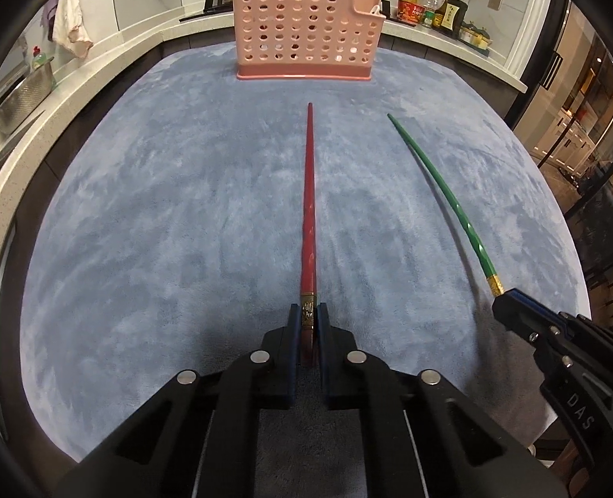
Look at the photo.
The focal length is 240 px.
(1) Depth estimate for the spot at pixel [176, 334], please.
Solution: 0.119 m
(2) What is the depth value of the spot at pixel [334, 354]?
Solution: 0.082 m
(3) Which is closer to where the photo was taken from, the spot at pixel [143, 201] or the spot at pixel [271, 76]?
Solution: the spot at pixel [143, 201]
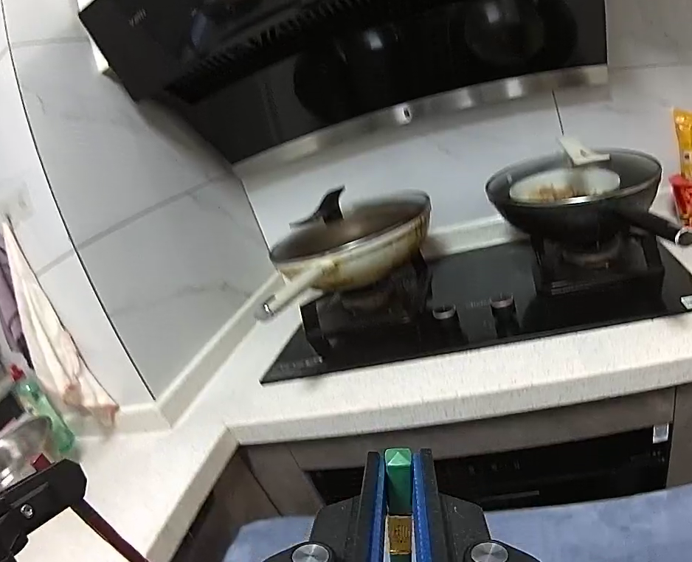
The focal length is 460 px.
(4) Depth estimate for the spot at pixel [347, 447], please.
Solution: 0.656 m
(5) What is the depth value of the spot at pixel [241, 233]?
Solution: 1.128 m
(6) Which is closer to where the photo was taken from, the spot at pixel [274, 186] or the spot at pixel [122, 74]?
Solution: the spot at pixel [122, 74]
